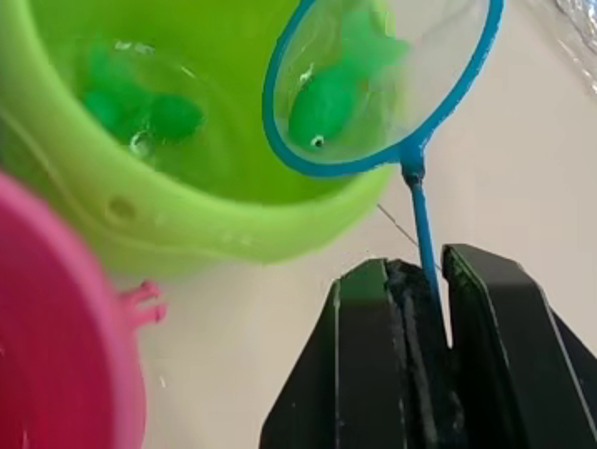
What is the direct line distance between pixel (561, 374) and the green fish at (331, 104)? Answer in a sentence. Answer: The straight-line distance between pixel (561, 374) and the green fish at (331, 104) is 4.9 inches.
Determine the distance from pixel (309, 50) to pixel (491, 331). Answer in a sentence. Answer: The vector from pixel (309, 50) to pixel (491, 331) has a length of 5.1 inches.
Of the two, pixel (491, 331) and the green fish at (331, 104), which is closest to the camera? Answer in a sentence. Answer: Comparing pixel (491, 331) and the green fish at (331, 104), the smaller distance from the camera belongs to pixel (491, 331).
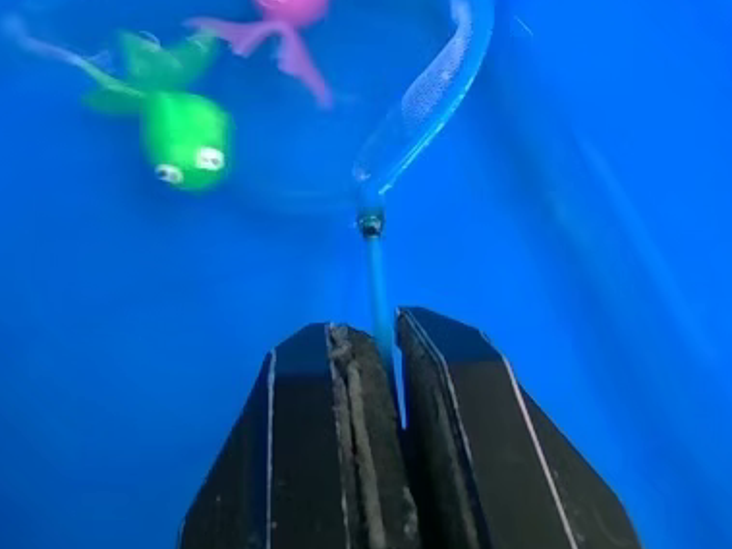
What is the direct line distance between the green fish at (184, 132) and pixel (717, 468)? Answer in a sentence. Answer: The straight-line distance between the green fish at (184, 132) and pixel (717, 468) is 4.6 inches.
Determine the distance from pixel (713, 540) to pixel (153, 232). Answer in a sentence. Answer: The vector from pixel (713, 540) to pixel (153, 232) has a length of 4.7 inches.
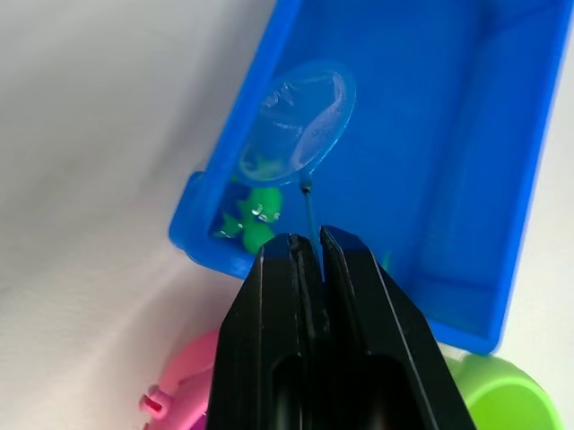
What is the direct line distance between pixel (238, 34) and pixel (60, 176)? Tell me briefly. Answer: The straight-line distance between pixel (238, 34) and pixel (60, 176) is 5.3 inches.
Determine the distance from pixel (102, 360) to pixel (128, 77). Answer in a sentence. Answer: The vector from pixel (102, 360) to pixel (128, 77) has a length of 6.3 inches.
